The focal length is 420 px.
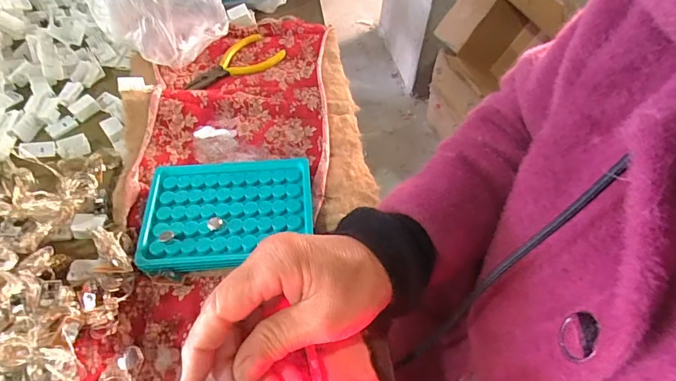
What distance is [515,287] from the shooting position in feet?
0.947

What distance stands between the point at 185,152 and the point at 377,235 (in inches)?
9.06

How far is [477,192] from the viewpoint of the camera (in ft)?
1.014

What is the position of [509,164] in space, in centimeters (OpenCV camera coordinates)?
(13.3, -2.0, 32.5)

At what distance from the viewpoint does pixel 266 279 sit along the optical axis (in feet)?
0.767

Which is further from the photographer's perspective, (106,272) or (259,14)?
(259,14)

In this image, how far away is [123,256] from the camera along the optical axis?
11.76 inches

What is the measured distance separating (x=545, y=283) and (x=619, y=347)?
0.226 ft

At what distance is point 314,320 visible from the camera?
23.9cm

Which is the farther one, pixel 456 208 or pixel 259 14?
pixel 259 14

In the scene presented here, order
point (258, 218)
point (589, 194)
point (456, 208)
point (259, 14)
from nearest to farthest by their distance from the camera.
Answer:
1. point (589, 194)
2. point (456, 208)
3. point (258, 218)
4. point (259, 14)

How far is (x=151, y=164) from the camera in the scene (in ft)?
1.274

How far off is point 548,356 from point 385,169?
1062mm

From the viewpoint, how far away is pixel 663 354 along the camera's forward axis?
7.88 inches

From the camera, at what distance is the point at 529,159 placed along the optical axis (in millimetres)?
294

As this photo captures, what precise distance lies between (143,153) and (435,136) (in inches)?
43.31

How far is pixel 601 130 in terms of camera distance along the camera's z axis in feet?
0.823

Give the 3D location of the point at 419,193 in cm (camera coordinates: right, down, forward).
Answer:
(5.9, 0.2, 30.3)

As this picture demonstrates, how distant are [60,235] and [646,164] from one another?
0.395 meters

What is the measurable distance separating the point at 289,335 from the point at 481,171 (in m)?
0.185

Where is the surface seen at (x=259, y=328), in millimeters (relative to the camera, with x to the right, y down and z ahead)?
(-47, 82, 248)

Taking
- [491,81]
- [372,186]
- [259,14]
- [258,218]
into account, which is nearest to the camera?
[258,218]

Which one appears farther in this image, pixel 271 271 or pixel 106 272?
pixel 106 272
